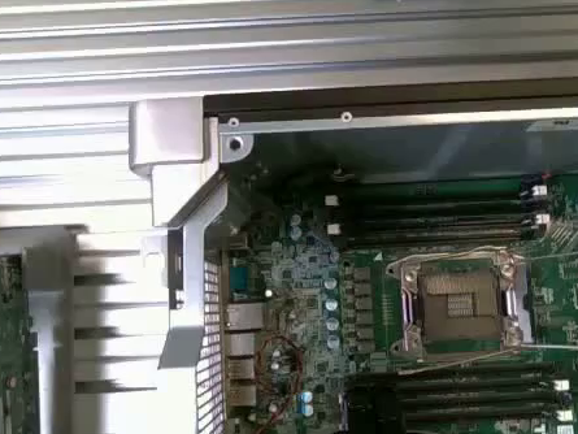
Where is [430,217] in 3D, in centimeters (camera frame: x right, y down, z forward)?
(10.3, 0.1, 36.7)

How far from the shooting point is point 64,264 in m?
0.397

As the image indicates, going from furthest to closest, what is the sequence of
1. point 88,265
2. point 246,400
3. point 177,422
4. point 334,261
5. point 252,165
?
point 88,265 > point 334,261 > point 246,400 > point 252,165 > point 177,422

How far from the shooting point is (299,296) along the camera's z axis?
1.203 feet

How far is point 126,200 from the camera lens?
403mm

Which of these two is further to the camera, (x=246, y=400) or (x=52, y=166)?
(x=52, y=166)

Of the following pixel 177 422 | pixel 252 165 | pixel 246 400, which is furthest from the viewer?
pixel 246 400

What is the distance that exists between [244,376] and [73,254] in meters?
0.166

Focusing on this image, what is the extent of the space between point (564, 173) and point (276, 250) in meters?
0.218

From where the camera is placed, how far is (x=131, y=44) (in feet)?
1.398

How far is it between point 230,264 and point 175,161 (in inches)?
5.81

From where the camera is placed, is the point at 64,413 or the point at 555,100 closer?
the point at 555,100

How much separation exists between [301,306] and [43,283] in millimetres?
189

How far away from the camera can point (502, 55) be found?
39.5 centimetres

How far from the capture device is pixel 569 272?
35.2cm

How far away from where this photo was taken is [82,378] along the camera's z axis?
0.386 metres

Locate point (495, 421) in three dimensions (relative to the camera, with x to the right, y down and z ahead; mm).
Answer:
(145, 144, 338)

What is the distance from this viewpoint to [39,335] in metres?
0.382

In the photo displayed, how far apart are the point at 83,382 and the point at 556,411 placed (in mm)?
345

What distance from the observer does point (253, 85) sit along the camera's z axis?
1.347 ft

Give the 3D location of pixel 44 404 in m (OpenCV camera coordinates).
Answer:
(-0.174, 0.134, 0.370)

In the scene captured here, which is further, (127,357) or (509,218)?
(127,357)

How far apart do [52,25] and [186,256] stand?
0.969 feet
